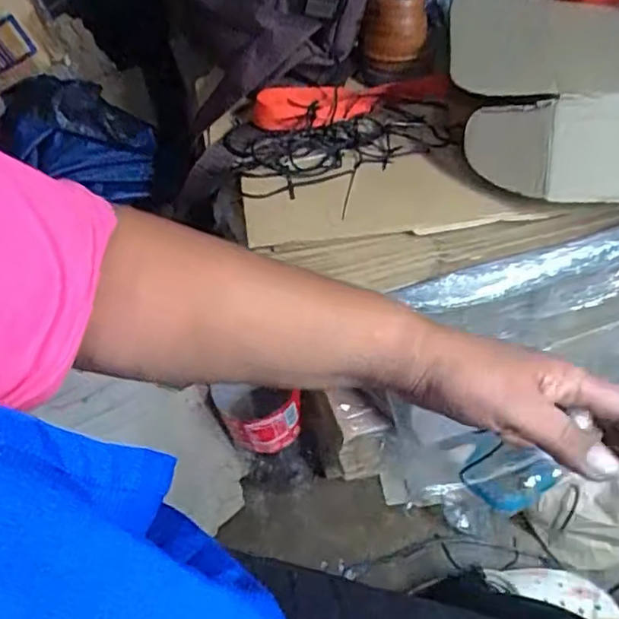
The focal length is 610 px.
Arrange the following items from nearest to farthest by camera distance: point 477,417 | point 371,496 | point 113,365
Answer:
point 477,417
point 113,365
point 371,496

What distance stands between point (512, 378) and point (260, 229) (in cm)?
22.8

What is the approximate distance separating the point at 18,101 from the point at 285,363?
387mm

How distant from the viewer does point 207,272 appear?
0.312 meters

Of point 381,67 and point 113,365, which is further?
point 381,67

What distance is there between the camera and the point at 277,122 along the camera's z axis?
49.2 centimetres

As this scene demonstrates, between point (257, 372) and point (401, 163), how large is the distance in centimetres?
23.5

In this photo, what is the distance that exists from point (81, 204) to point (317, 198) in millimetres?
194

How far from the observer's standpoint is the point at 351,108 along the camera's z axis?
514 mm

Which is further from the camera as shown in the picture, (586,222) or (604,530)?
(604,530)

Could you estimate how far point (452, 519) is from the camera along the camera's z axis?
0.746 m

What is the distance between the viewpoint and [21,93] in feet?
1.753

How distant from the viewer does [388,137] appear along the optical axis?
0.498m

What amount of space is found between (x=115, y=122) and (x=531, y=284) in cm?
39.0

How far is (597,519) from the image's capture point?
66.2 cm

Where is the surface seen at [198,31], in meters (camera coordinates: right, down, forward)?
(-0.111, -0.277, 0.604)

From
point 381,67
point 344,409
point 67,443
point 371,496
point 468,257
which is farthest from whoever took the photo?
point 371,496

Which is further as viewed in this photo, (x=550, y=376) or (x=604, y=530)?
(x=604, y=530)

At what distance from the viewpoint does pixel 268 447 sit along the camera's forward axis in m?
0.678

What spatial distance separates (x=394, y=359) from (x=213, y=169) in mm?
248

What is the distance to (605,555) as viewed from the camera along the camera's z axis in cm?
69.4

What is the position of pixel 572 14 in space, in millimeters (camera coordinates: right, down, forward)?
(213, -239, 491)

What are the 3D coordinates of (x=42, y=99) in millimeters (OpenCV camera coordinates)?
(-235, -186, 535)
